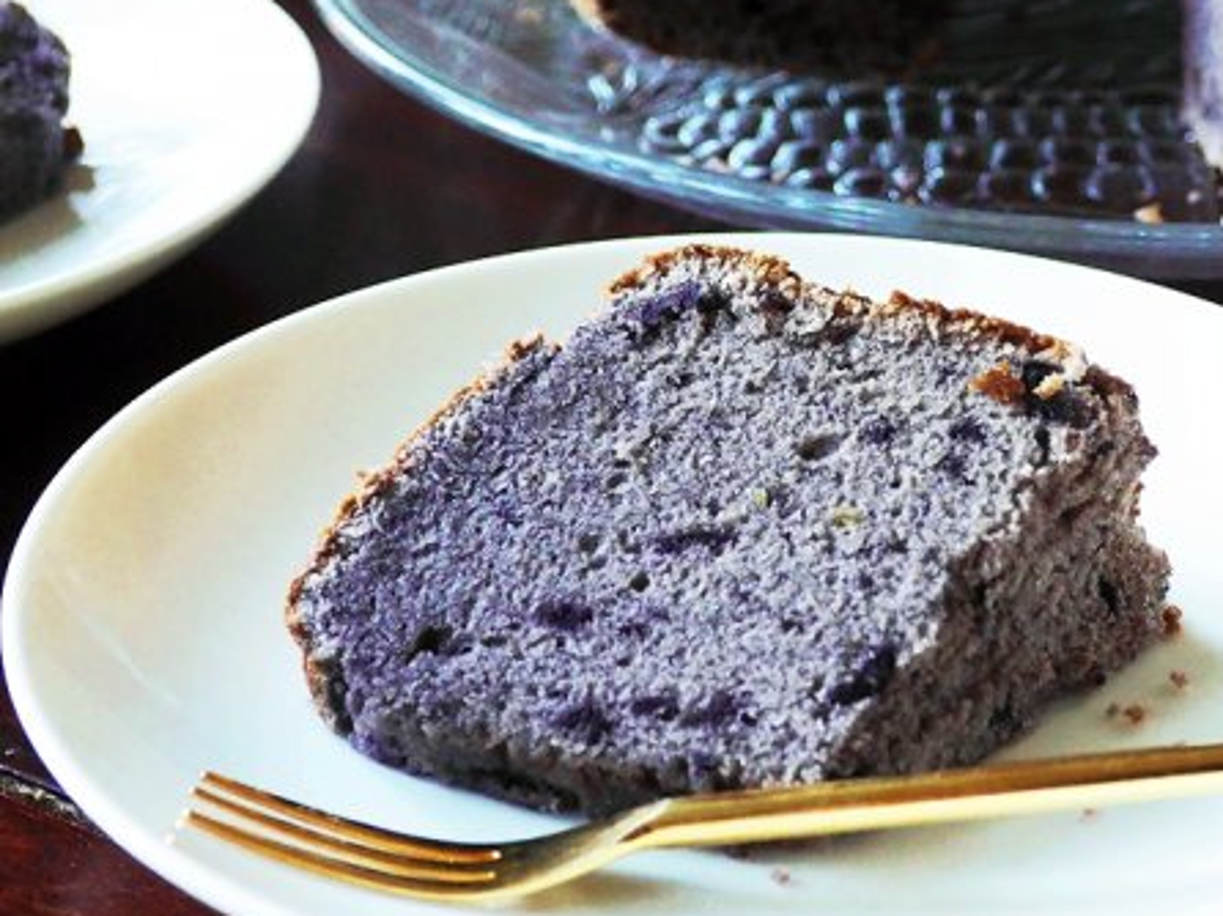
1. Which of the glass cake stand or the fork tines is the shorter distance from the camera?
the fork tines
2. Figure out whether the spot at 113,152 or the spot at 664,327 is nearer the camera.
the spot at 664,327
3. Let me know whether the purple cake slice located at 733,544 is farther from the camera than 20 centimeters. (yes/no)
yes
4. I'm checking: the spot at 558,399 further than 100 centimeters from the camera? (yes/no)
no
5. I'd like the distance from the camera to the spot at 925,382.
around 51.3 centimeters
